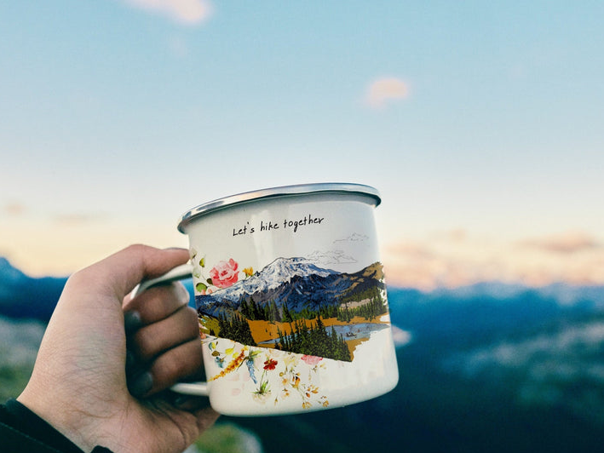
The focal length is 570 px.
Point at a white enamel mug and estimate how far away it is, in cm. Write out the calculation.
Location: (288, 301)
Opposite edges: (278, 188), (301, 410)
Size in pixels = √((301 − 278)² + (410 − 188)²) = 223 px
True size ≈ 7.6 cm
Distance = focal length × true size / size in pixels = 570 × 7.6 / 223 = 19.4 cm
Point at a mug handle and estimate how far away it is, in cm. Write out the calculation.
Location: (165, 280)
Opposite edges: (163, 273), (192, 394)
Size in pixels = √((192 − 163)² + (394 − 273)²) = 124 px
True size ≈ 5.1 cm
Distance = focal length × true size / size in pixels = 570 × 5.1 / 124 = 23.4 cm
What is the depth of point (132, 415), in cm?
24.5
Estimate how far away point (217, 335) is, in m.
0.21
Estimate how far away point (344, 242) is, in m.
0.20
